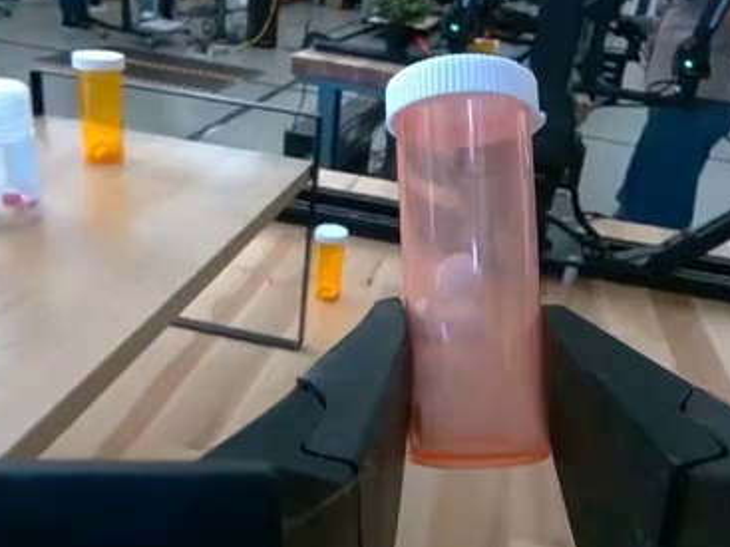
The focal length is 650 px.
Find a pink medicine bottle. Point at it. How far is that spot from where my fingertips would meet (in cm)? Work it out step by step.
Where the fingertips would meet: at (485, 336), depth ≈ 11.0 cm
Pink medicine bottle: at (466, 281), depth ≈ 9.9 cm
Forward = object depth - fingertip depth = 9.9 - 11.0 = -1.1 cm
Right of the fingertips ≈ -0.4 cm
Down from the fingertips ≈ -1.0 cm
Distance = √(forward² + right² + down²) = √((-1.1)² + (-0.4)² + (-1.0)²) = 1.5 cm
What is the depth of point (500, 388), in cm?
9.6
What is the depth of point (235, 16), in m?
5.175
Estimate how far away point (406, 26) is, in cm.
193.1
